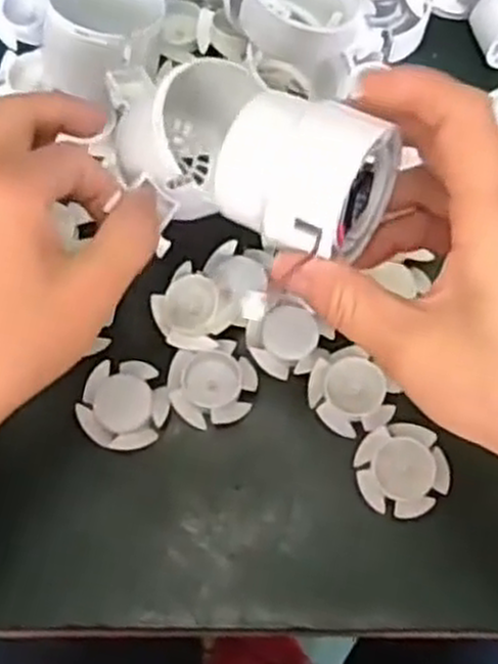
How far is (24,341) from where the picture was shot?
27.9cm

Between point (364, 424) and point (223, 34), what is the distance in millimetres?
215

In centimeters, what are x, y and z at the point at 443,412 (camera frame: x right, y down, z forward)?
(6.1, 2.5, 25.4)

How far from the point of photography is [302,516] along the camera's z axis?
373mm

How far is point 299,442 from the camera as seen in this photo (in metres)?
0.379

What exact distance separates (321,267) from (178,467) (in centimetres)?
15.3

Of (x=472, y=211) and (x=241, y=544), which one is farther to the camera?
(x=241, y=544)

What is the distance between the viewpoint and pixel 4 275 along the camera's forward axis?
27.2 cm

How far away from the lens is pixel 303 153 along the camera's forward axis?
10.22 inches

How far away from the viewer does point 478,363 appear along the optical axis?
9.82 inches

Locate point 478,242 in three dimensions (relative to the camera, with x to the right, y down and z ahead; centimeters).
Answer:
(6.9, -2.7, 24.1)

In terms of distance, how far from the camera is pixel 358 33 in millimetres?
404

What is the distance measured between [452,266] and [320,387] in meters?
0.143

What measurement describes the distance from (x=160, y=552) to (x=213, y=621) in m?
0.038

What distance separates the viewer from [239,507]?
375mm

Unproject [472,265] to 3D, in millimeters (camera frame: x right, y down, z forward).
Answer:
(68, -20, 243)

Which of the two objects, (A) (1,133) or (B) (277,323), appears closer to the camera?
(A) (1,133)

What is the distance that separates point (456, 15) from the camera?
1.363 feet

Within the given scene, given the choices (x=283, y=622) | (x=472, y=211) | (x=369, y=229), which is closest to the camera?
(x=472, y=211)

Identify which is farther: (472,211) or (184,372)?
(184,372)

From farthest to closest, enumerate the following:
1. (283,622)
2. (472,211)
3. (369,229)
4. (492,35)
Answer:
1. (492,35)
2. (283,622)
3. (369,229)
4. (472,211)

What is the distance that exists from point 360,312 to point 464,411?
4.5cm
